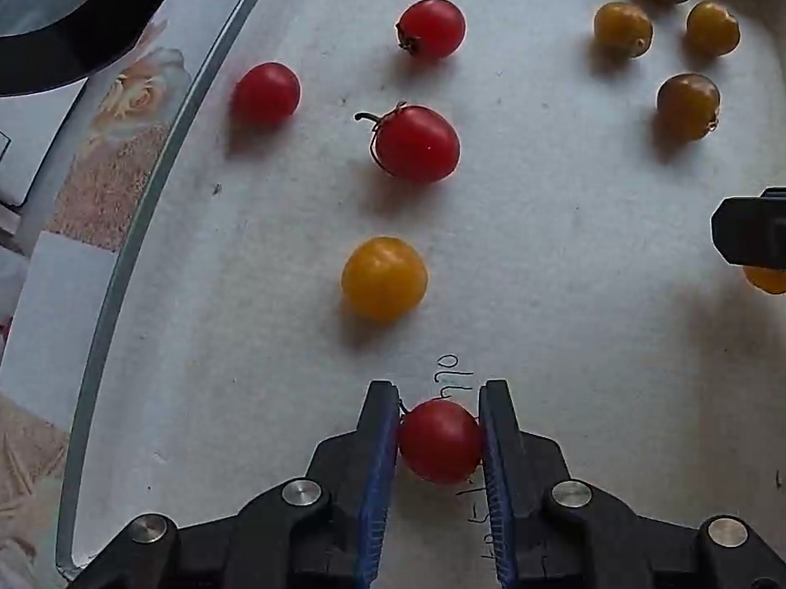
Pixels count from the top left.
Given the red tomato at pixel (437, 432) and the white tray, return the one closer to the camera.
The red tomato.
Width across the yellow tomato at pixel (383, 280), please. (Unit: cm)
2.2 cm.
Quick check: how far is the white tray at pixel (690, 392) from the yellow tomato at pixel (383, 280), in cm?
9.7 cm.
depth from camera for the yellow tomato at pixel (383, 280)
(Unit: cm)
12.5 cm.
